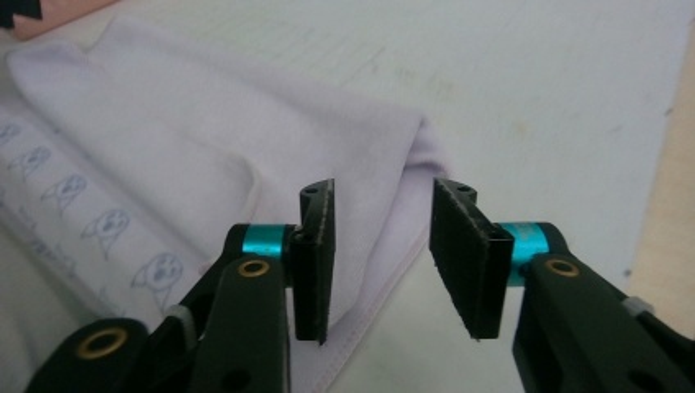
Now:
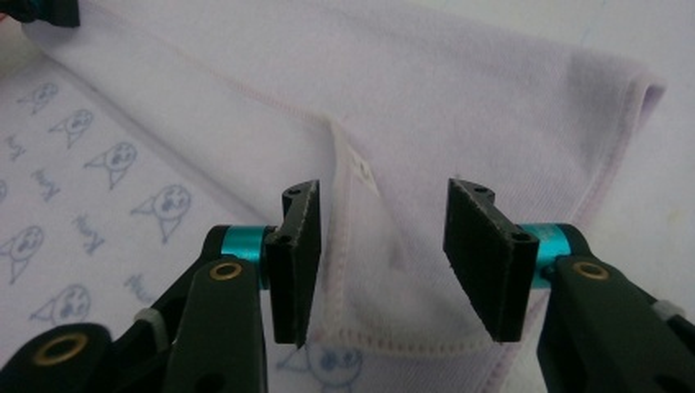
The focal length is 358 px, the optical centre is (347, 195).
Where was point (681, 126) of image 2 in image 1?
[570, 24]
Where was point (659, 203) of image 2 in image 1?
[563, 45]
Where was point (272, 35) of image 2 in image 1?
out of view
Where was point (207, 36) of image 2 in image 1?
out of view
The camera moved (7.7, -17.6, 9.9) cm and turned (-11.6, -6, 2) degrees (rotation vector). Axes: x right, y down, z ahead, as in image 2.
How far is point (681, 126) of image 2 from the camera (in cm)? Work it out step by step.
Same point in image 1: (570, 24)
Lens distortion: small
Corrected for the turn = (570, 24) rotated by (11.6, 6, -2) degrees = (655, -107)
Shift in y = -107 - 126 = -233 px
Pixels from centre = -107 - 195 = -302 px
Depth = (focal length * move down - pixels from centre * move ahead) / shift = (358 * (-17.6) - (-302) * 9.9) / (-233) = (-6300.8 - (-2989.8)) / (-233) = -3311 / (-233) = 14.2 cm
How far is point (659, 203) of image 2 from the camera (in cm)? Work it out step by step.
Same point in image 1: (563, 45)
Lens distortion: small
Corrected for the turn = (563, 45) rotated by (11.6, 6, -2) degrees = (642, -77)
Shift in y = -77 - 203 = -280 px
Pixels from centre = -77 - 195 = -272 px
Depth = (focal length * move down - pixels from centre * move ahead) / shift = (358 * (-17.6) - (-272) * 9.9) / (-280) = (-6300.8 - (-2692.8)) / (-280) = -3608 / (-280) = 12.9 cm
